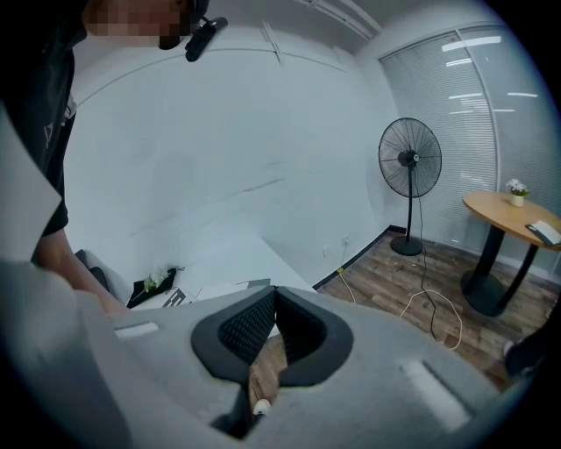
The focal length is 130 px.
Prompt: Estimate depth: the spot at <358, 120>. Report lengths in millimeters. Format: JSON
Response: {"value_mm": 1076}

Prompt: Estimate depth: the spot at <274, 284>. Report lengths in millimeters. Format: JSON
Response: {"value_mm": 427}

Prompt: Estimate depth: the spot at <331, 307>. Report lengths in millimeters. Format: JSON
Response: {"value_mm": 65}

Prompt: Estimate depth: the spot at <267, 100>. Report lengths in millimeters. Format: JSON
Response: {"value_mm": 708}

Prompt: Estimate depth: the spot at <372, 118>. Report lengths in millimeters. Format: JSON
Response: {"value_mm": 1169}

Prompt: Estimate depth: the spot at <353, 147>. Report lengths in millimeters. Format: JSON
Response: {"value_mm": 1088}

